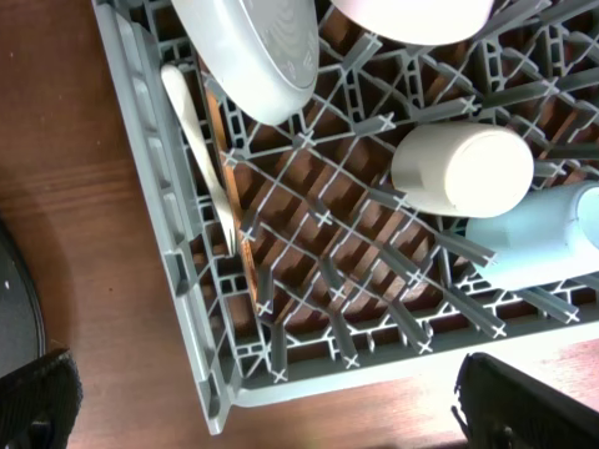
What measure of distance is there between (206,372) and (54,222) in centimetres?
20.5

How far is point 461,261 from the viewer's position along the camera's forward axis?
15.11 inches

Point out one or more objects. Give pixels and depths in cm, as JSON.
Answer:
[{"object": "grey rack", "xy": [155, 187], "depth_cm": 25.9}, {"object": "bowl", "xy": [250, 50], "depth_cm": 18.4}]

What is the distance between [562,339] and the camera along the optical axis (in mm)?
372

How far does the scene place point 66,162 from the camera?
0.35m

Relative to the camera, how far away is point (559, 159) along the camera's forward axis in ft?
1.16

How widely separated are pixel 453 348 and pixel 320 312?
0.12 m

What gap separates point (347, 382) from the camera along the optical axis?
364 mm

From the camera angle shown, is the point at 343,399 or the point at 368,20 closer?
the point at 368,20

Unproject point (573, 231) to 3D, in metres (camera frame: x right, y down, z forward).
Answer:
(0.171, 0.004, 0.266)

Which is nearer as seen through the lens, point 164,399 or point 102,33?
point 102,33

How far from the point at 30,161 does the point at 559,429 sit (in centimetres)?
40.8

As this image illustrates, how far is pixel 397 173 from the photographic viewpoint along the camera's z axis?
0.32 meters

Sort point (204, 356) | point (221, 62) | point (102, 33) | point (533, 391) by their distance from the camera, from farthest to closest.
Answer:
point (204, 356), point (102, 33), point (221, 62), point (533, 391)

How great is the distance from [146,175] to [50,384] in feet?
0.64

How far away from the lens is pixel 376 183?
356 millimetres

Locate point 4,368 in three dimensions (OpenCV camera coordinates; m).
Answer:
(-0.289, 0.141, 0.373)

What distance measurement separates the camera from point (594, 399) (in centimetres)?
41.9
